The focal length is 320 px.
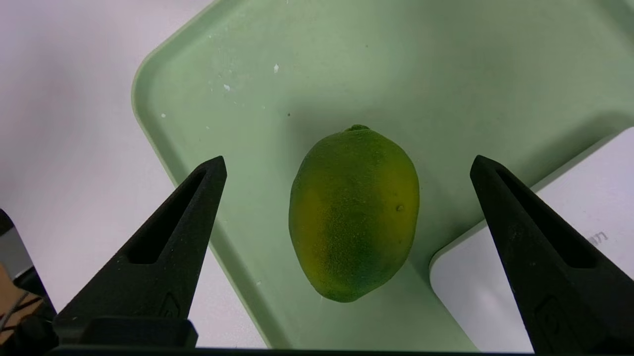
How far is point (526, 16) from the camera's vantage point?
0.604ft

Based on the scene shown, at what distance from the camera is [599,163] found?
148 mm

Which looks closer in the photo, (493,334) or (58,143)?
(493,334)

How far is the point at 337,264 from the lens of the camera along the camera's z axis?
13.9cm

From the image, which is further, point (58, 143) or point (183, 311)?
point (58, 143)

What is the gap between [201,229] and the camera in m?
0.095

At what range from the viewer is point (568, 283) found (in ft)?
0.223

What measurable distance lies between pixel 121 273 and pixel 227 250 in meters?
0.145

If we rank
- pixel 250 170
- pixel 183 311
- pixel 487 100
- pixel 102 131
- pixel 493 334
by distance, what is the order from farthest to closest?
pixel 102 131 > pixel 250 170 > pixel 487 100 > pixel 493 334 > pixel 183 311

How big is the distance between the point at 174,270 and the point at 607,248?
0.583 ft

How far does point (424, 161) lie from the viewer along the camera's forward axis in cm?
19.1

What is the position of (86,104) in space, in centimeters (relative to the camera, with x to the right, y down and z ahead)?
(-17.7, -5.8, 24.2)

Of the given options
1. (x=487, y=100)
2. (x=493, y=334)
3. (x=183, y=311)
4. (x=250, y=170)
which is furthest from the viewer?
(x=250, y=170)

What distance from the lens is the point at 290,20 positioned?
0.212 m

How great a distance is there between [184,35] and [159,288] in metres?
0.203

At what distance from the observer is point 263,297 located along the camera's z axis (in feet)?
0.677

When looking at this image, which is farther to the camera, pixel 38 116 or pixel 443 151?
pixel 38 116

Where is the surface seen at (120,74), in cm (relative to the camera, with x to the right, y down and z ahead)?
(-14.9, -7.9, 23.8)

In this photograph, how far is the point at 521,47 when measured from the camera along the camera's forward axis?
7.23 inches

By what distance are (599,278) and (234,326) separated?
19.9 centimetres

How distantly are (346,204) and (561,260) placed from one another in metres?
0.077

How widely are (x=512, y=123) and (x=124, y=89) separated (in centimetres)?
26.3

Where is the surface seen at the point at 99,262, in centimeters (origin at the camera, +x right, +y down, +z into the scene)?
(-16.0, 6.0, 23.3)
